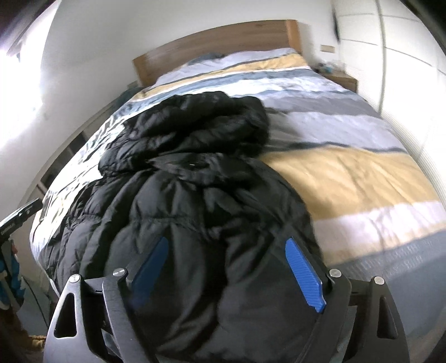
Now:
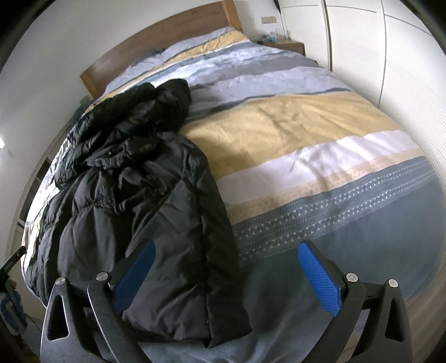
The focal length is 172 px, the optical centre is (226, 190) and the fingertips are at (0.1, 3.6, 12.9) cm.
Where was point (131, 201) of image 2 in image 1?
[226, 231]
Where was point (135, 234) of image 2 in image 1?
[233, 269]
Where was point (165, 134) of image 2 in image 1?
[253, 160]
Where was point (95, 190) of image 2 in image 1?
[174, 204]
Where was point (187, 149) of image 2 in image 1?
[287, 190]
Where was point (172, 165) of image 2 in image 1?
[271, 202]
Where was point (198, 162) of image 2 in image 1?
[303, 209]
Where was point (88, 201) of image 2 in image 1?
[161, 213]
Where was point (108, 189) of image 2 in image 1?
[196, 210]
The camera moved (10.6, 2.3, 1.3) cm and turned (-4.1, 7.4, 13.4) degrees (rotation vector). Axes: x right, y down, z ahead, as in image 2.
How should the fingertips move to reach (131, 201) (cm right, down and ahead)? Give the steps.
Match in image 1: (226, 231)
Lens distortion: too large to triangulate
Depth ≈ 19.9 cm
Right of the camera ≈ -12.5 cm
Down from the camera ≈ 1.4 cm
Offset = (right, down, depth) - fingertips = (-12.5, 1.4, 19.9) - (0.1, 3.6, 12.9) = (-12.6, -2.2, 7.0) cm
Is that point where the fingertips would close? no
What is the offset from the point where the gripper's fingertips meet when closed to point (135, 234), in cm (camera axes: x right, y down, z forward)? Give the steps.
Match in image 1: (233, 269)
Lens distortion: too large to triangulate
Depth ≈ 15.3 cm
Right of the camera ≈ -9.3 cm
Down from the camera ≈ 4.5 cm
Offset = (right, down, depth) - fingertips = (-9.3, 4.5, 15.3) - (0.1, 3.6, 12.9) = (-9.4, 0.9, 2.4) cm
Is that point where the fingertips would close? no
